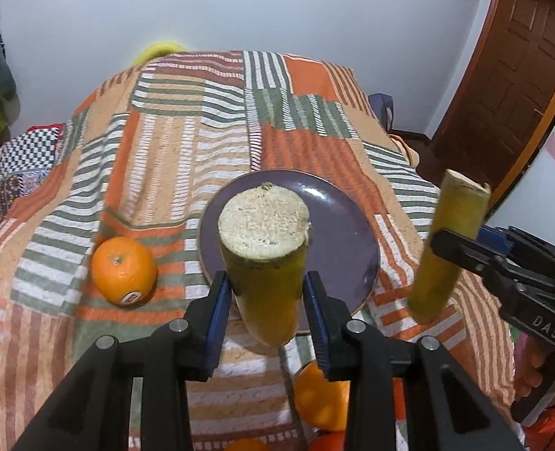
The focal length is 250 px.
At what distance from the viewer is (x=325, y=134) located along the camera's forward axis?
0.427 metres

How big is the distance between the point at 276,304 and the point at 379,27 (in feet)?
5.368

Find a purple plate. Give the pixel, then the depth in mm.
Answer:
[342,236], 283 mm

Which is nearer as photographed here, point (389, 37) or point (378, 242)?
point (378, 242)

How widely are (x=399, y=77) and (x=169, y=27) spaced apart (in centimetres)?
147.1

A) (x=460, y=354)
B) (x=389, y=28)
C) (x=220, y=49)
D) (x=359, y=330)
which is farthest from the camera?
(x=389, y=28)

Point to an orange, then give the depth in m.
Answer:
[124, 264], 0.183 m

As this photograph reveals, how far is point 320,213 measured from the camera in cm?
29.6

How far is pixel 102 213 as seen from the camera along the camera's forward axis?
0.679 feet

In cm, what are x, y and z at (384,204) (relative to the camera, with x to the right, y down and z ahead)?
(15.3, -2.9, 33.9)

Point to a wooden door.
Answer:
(515, 85)

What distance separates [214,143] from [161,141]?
0.079m

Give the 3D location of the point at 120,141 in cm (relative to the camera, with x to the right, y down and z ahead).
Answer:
(-20.0, -10.5, 26.4)

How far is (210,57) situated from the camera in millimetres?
430

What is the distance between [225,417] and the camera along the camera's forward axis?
0.153 meters

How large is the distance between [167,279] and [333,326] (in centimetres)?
18.8

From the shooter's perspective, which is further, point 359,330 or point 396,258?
point 396,258

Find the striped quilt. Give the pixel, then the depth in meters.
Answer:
[186, 146], 0.331 meters

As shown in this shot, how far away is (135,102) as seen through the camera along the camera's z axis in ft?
1.038

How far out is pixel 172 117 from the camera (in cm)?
34.3

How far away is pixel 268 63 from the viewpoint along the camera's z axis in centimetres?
49.6
